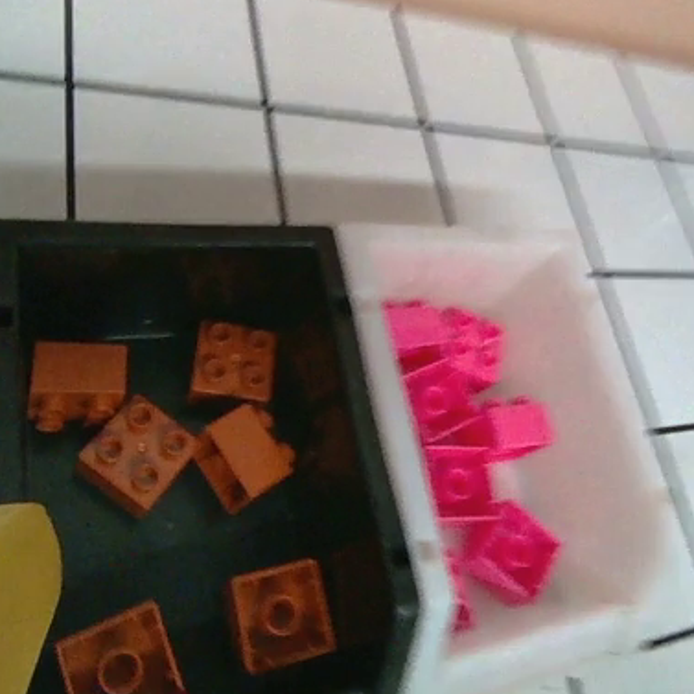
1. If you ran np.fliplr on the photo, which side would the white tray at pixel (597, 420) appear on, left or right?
left
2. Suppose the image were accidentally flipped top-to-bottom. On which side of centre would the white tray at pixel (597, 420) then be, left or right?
right
